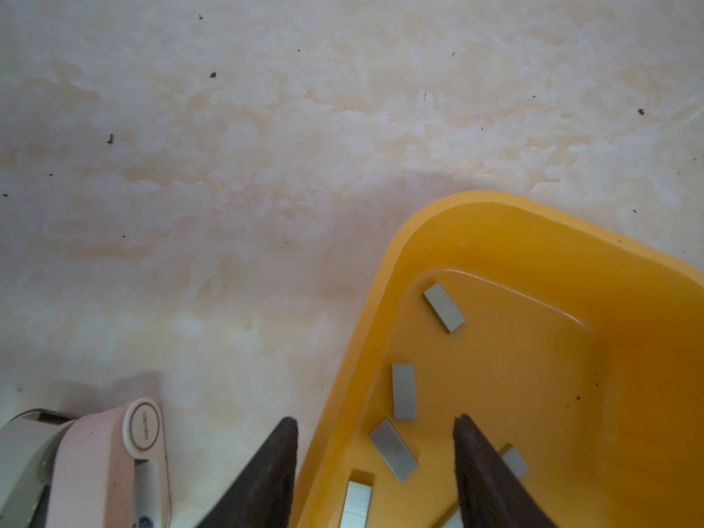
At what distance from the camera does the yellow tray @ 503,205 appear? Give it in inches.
about 5.0 inches
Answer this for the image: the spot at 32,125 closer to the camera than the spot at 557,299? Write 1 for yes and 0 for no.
0
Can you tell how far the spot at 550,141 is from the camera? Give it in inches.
about 8.2 inches
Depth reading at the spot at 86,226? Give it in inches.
about 7.8 inches
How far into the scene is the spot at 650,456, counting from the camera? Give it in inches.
about 5.3 inches
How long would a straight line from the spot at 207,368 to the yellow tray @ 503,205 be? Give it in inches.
about 6.9 inches
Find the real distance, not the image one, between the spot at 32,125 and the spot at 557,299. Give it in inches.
about 14.2 inches
